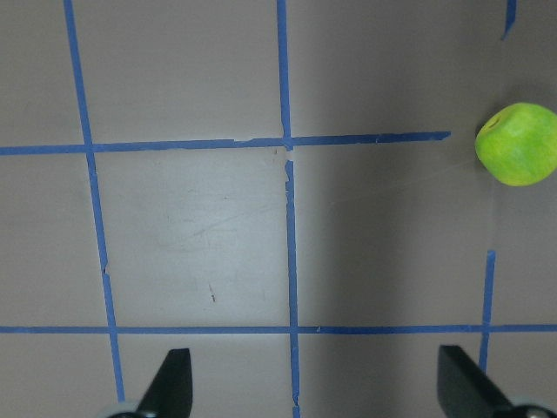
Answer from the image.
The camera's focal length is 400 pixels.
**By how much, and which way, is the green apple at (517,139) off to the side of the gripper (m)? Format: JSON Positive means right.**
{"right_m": 0.213}

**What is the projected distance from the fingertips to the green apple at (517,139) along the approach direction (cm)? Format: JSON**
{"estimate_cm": 24.2}

